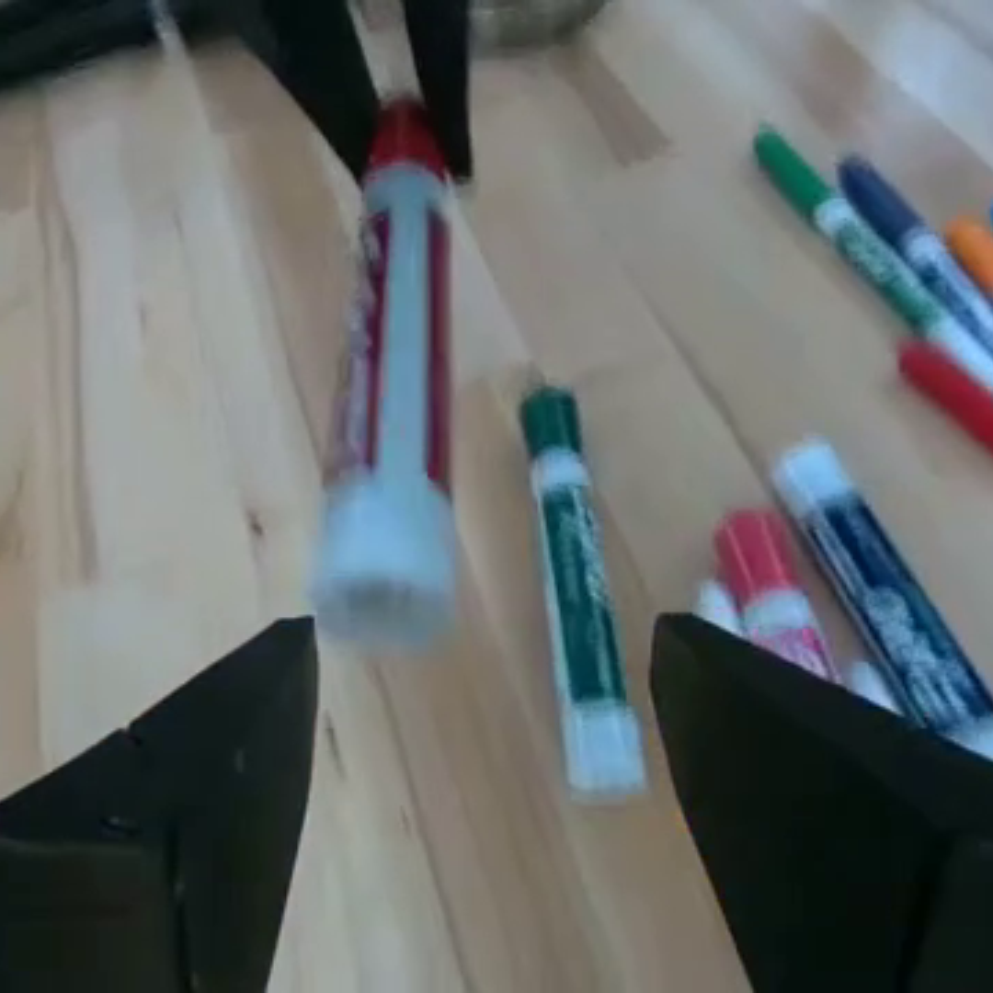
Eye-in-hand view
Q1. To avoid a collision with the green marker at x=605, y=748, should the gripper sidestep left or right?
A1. left

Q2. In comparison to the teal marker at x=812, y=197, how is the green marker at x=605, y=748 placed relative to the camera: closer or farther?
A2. closer

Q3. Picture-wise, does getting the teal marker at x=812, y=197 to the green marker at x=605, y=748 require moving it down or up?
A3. down

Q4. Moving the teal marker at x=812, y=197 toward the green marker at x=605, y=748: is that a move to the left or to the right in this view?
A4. left

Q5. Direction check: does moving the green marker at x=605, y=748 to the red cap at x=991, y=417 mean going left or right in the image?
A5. right

